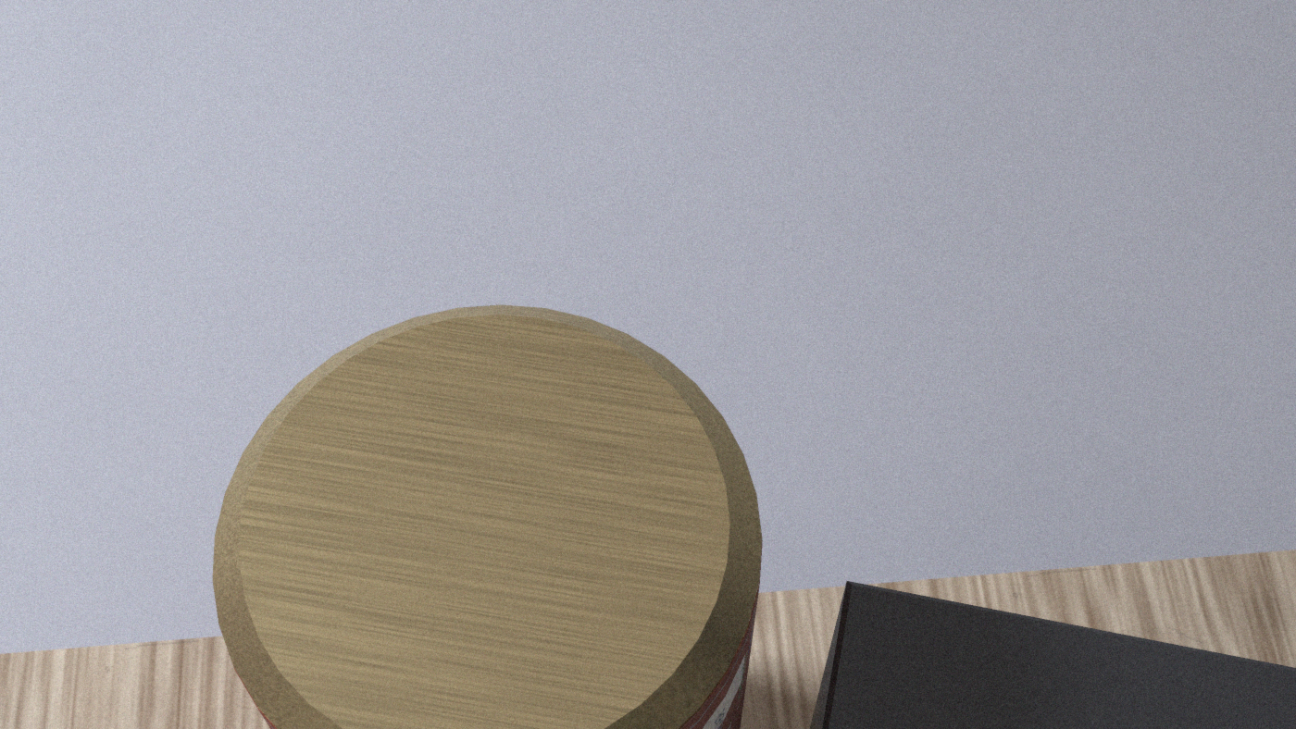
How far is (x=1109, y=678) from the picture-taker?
0.219 meters

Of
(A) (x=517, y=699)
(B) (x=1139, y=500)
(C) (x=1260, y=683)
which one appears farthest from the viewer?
(B) (x=1139, y=500)

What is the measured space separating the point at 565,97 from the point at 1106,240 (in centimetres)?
12.6

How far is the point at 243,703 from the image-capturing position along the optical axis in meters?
0.314

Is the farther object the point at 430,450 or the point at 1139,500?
the point at 1139,500

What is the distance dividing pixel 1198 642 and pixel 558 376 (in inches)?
6.62

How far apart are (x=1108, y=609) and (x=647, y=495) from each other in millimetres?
154

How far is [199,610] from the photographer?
1.063 ft

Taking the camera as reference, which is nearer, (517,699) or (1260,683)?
(517,699)

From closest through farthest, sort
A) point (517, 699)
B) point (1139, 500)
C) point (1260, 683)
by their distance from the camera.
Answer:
1. point (517, 699)
2. point (1260, 683)
3. point (1139, 500)

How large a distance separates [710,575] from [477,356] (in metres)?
0.041

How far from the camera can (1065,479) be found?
0.337 metres

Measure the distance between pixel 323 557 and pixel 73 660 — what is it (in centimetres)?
14.5

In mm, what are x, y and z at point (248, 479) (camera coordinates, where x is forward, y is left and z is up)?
(203, 48, -14)

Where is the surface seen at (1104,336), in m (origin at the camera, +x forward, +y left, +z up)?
(0.354, -0.096, 0.006)

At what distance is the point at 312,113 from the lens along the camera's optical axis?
38.5cm

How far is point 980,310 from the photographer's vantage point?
1.173ft

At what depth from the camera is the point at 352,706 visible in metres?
0.188

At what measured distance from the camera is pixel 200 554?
33.0cm

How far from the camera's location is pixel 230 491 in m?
0.205

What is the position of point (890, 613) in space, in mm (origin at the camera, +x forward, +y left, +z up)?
(224, -32, -33)

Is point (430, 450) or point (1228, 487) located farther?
point (1228, 487)

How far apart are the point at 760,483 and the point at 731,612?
5.62 inches
